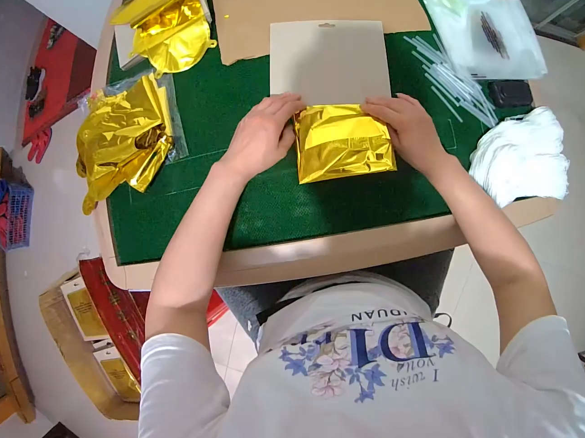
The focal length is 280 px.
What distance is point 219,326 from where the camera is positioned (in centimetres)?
146.9

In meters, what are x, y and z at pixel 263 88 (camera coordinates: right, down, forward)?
(-0.051, -0.208, 0.410)

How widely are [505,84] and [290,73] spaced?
0.399 meters

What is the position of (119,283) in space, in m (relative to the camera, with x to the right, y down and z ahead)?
(-0.331, 0.120, 0.444)

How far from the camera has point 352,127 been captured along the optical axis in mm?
366

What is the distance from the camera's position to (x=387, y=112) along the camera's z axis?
351 mm

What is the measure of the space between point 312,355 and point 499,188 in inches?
14.22

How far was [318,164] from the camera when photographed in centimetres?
36.9

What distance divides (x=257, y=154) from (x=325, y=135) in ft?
0.319

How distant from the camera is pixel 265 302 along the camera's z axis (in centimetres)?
54.0

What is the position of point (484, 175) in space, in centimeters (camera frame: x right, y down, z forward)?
(30.1, -7.0, 36.0)

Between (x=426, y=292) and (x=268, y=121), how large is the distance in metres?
0.450

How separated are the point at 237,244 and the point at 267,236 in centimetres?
5.0

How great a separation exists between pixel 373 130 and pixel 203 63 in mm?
313

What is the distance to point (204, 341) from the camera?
309mm

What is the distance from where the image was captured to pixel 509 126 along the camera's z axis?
0.351m

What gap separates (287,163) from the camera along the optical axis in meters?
0.405

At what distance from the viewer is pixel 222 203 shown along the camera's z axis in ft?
1.097
